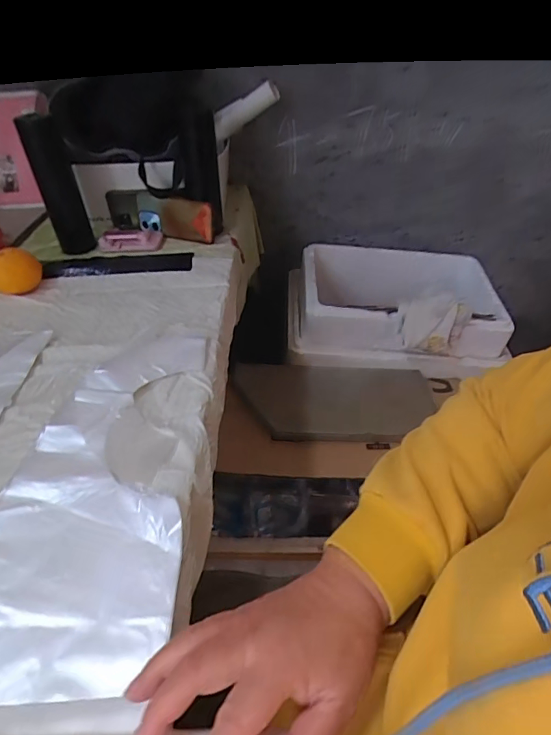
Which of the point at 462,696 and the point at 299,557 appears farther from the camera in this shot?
the point at 299,557

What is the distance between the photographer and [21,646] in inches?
13.44

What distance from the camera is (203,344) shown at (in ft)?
1.935

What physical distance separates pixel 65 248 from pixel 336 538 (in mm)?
697

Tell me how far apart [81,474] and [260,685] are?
0.279 metres

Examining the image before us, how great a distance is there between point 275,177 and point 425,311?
0.393 metres

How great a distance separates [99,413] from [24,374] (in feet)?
0.464

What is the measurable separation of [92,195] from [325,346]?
0.517 meters

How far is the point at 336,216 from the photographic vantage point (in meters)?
0.999

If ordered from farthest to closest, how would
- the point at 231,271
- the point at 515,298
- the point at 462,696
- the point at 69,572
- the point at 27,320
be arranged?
the point at 515,298, the point at 231,271, the point at 27,320, the point at 69,572, the point at 462,696

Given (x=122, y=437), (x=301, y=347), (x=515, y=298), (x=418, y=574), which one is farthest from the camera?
(x=515, y=298)

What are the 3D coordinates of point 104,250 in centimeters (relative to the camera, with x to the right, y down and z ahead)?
(-29.7, -20.3, 79.0)

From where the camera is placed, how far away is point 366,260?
1.057 meters

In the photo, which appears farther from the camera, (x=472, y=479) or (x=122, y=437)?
(x=122, y=437)

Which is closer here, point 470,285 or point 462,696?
point 462,696

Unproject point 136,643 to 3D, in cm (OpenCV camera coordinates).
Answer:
(-10.3, 20.6, 33.9)

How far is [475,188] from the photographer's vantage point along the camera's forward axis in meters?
0.986

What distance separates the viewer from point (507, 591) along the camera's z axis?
0.203 m

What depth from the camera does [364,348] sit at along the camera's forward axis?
927mm

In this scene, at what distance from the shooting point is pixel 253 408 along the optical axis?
2.728 feet

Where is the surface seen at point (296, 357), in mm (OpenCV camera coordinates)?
(43, -20, 933)

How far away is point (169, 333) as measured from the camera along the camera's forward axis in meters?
0.612

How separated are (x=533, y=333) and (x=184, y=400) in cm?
110.4
